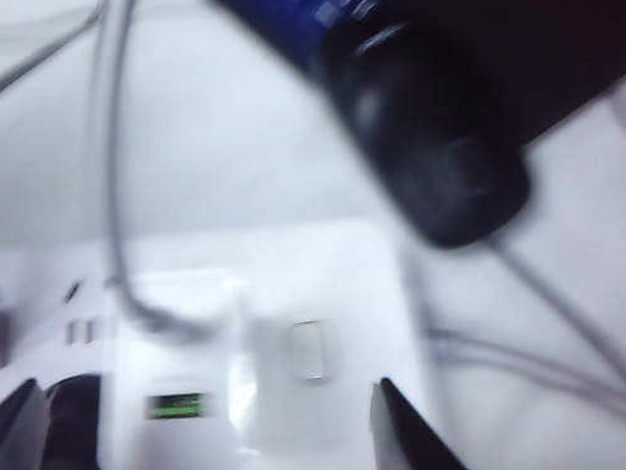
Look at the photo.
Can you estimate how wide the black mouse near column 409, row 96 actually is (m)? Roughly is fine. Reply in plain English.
For the black mouse near column 409, row 96, the width is 0.06 m.
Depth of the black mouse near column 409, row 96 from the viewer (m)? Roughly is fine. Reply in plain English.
Along the camera's viewing axis, the black mouse near column 409, row 96 is 0.22 m out.
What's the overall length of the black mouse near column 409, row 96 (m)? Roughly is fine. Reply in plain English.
The maximum extent of the black mouse near column 409, row 96 is roughly 0.10 m.
